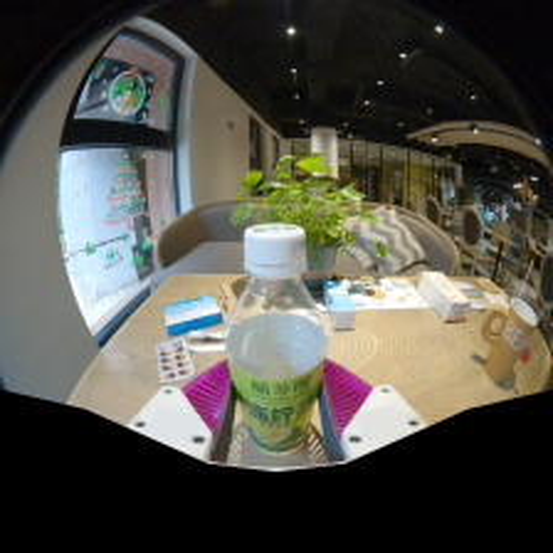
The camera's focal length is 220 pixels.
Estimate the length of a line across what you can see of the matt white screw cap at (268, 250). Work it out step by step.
Actual span ≈ 2.6 cm
Opposite edges: (245, 250), (304, 250)
Span in pixels = 304 − 245 = 59 px
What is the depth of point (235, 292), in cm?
41.4
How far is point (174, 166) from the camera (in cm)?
143.3
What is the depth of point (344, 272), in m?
1.105
